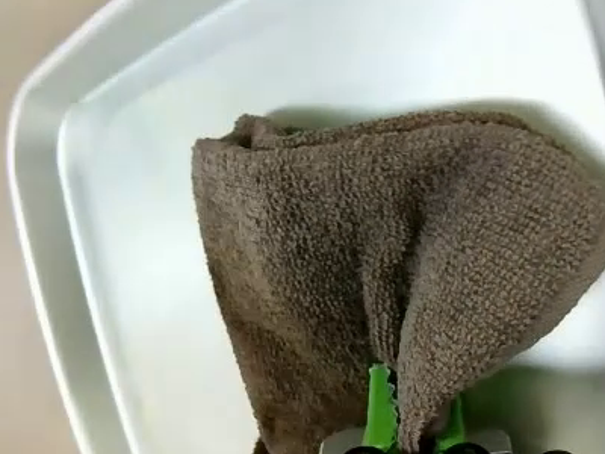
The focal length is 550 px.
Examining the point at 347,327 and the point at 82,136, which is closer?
the point at 347,327

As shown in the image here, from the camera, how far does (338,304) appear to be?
0.143 meters

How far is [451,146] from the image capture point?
0.400 feet

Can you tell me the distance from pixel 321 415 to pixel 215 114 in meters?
0.114

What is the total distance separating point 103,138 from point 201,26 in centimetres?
8.5

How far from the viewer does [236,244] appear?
0.158 meters

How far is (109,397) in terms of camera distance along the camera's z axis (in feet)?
0.942

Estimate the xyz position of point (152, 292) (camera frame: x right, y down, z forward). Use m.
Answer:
(-0.070, 0.030, 0.248)

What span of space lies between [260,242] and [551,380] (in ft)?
0.293

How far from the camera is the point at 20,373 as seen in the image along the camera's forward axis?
39.3cm

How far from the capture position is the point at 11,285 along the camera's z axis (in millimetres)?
366

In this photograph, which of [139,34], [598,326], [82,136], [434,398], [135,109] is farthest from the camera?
[82,136]

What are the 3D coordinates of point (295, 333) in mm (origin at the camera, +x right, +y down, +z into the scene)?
(-2, 30, 151)

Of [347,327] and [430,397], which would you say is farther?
[347,327]

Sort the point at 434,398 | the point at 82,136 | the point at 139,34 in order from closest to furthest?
the point at 434,398, the point at 139,34, the point at 82,136

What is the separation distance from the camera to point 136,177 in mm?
240

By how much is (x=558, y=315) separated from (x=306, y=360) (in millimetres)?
72

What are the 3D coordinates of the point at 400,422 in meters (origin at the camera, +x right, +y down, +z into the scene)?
(0.021, 0.042, 0.113)

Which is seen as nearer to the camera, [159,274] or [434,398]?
[434,398]

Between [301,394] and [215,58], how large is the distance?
0.123 meters

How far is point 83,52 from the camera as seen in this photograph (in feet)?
0.717

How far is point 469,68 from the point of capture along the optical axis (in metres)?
0.140

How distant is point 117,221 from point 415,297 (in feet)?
0.578
